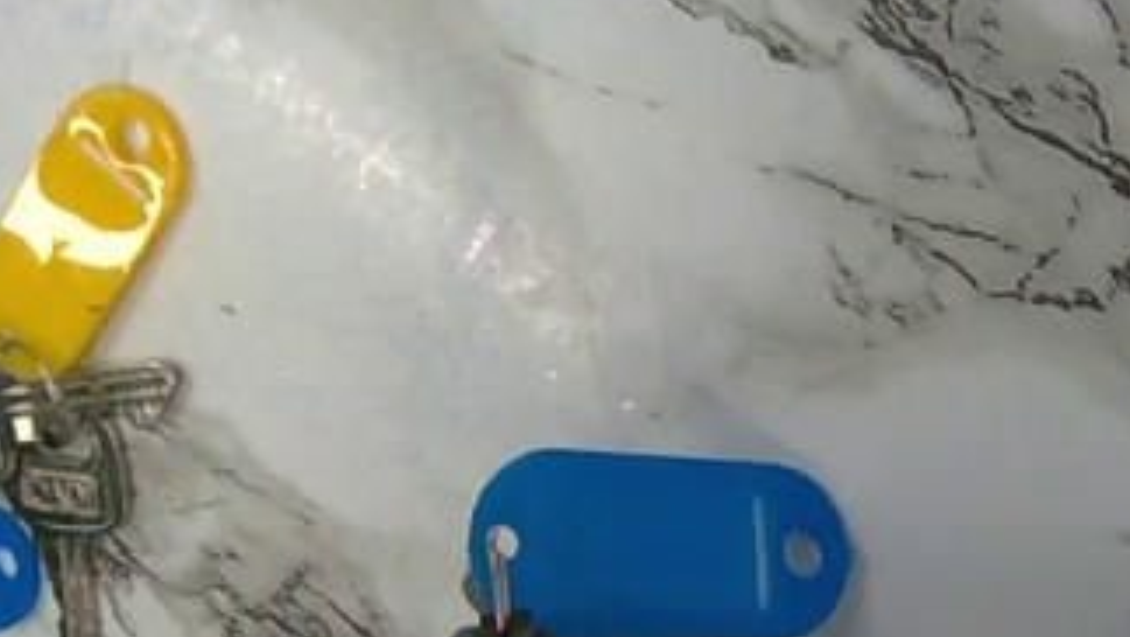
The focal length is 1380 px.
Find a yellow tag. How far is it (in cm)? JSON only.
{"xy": [71, 243], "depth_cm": 20.2}
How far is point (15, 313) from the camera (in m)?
0.208
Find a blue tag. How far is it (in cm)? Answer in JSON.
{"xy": [638, 547], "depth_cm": 15.6}
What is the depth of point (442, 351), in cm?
18.8
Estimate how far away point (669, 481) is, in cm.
15.8
